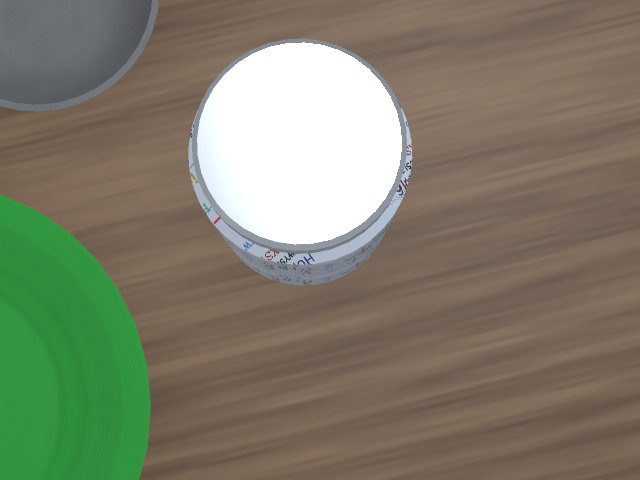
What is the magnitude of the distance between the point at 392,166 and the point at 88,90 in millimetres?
174

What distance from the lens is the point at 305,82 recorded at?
1.283 ft

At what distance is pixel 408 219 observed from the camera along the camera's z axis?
520 millimetres

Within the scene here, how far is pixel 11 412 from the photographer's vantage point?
0.506m

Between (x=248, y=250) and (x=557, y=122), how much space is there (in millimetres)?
190

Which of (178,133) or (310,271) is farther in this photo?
(178,133)

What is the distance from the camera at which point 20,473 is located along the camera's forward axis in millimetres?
503

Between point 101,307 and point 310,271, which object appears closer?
point 310,271

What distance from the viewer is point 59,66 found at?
523 mm

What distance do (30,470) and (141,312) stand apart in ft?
0.277

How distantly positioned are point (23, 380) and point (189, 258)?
0.299 ft

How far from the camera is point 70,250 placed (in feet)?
1.639

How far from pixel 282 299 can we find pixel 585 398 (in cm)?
14.3

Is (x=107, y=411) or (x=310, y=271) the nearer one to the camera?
(x=310, y=271)

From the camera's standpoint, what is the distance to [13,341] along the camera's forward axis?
510 mm

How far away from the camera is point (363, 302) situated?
51.6 cm

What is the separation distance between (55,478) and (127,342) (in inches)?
2.69

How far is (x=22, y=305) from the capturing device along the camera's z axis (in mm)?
510

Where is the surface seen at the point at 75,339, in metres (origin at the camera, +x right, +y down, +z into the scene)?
(-0.108, 0.044, 0.504)

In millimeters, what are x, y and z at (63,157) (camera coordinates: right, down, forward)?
(-117, -38, 523)

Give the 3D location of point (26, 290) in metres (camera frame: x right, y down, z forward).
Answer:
(-0.131, 0.022, 0.508)
